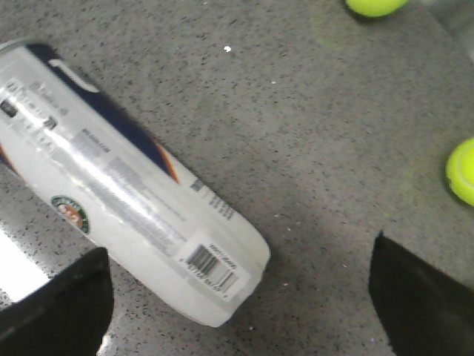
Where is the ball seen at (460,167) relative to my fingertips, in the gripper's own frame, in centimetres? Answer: 20 centimetres right, 4 centimetres down and 21 centimetres forward
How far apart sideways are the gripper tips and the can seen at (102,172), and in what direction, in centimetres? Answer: 8 centimetres left
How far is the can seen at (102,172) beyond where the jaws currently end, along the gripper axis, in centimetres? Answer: Approx. 10 centimetres
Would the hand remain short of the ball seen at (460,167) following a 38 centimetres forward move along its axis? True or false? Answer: False
